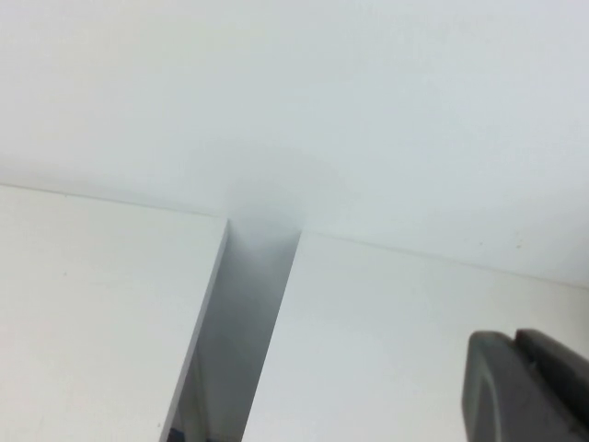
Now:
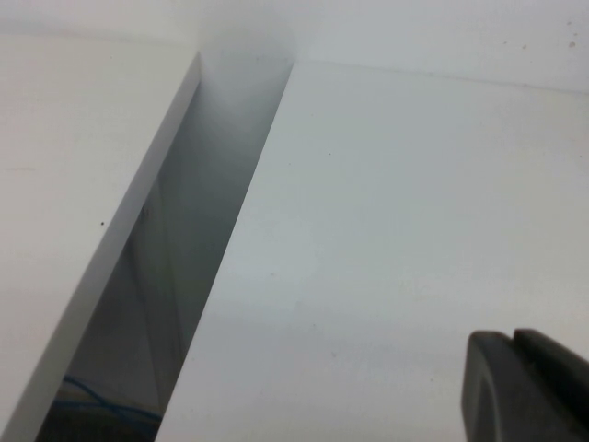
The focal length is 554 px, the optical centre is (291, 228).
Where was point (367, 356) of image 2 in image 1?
out of view
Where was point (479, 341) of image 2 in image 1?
on the gripper
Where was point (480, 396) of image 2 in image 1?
on the gripper
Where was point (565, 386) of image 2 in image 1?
on the gripper
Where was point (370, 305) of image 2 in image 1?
out of view
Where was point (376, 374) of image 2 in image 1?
out of view
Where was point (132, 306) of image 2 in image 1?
hidden
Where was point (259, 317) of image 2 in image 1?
out of view
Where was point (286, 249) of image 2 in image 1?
out of view
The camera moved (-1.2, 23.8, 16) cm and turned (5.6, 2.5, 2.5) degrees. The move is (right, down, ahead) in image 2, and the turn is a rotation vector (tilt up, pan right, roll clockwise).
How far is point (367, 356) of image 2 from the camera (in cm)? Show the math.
Same point in image 1: out of view, so can't triangulate
Depth ≈ 29.2 cm
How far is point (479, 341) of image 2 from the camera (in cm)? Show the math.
Same point in image 1: it moves with the camera, so can't triangulate
Depth ≈ 10.6 cm
